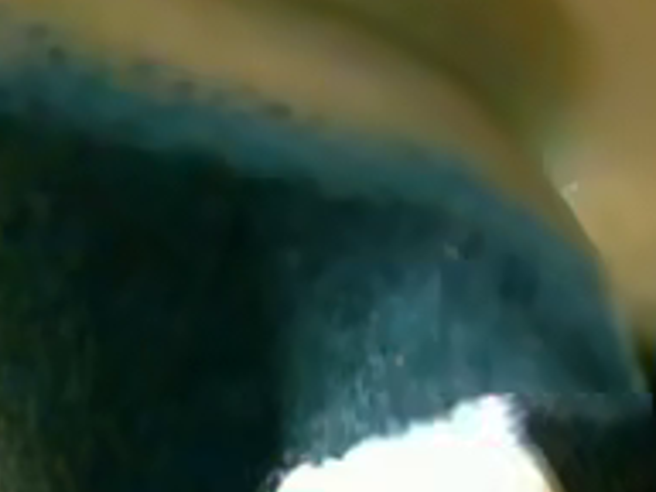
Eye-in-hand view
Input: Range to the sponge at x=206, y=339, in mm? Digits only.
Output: 74
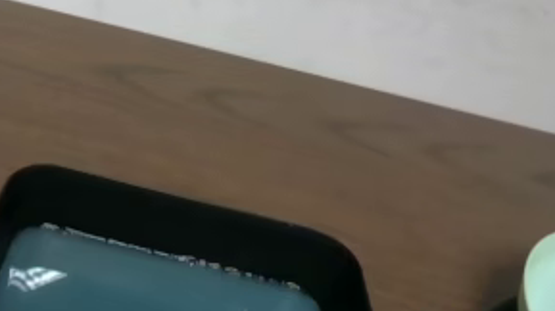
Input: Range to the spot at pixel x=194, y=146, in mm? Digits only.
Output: 451
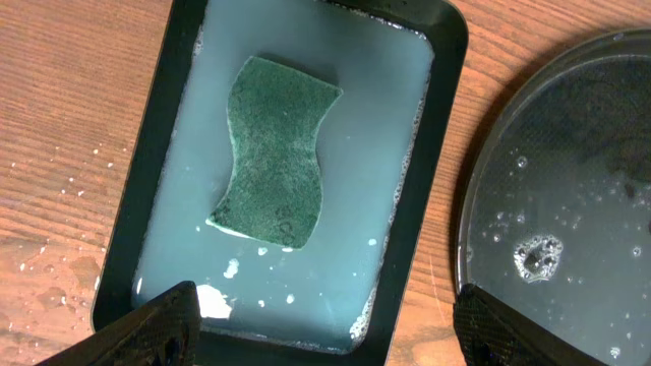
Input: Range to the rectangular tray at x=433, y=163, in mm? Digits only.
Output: 229
